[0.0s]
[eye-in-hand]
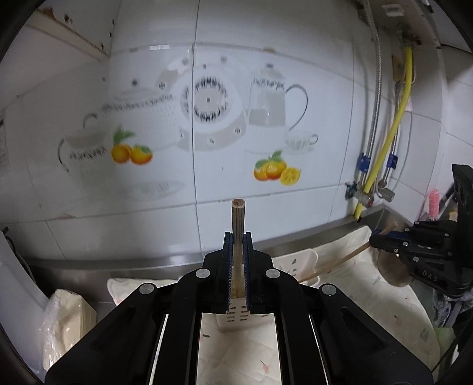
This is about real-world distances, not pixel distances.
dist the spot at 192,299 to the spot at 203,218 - 257 millimeters
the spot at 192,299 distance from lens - 60 millimeters
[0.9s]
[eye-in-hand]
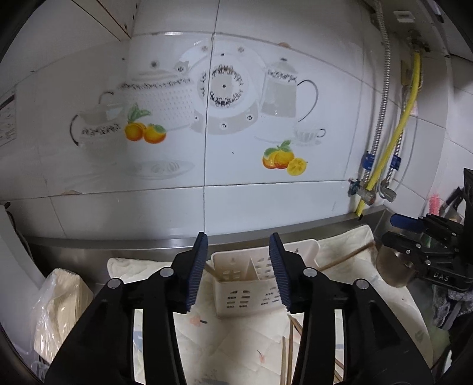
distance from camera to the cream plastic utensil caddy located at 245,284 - 235 millimeters
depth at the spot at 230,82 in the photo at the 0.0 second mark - 229 millimeters
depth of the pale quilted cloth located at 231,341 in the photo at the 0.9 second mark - 251 millimeters
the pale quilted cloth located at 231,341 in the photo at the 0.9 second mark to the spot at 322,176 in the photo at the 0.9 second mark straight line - 385 millimeters
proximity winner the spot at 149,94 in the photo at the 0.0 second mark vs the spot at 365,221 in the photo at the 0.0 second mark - the spot at 149,94 in the photo at the 0.0 second mark
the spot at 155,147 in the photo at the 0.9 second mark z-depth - 251 millimeters
